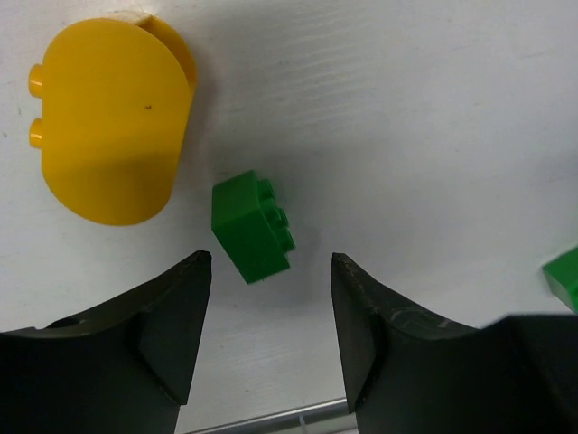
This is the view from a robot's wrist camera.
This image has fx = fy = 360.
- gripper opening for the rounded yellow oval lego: 0.045 metres
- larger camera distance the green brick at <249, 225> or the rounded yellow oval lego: the green brick
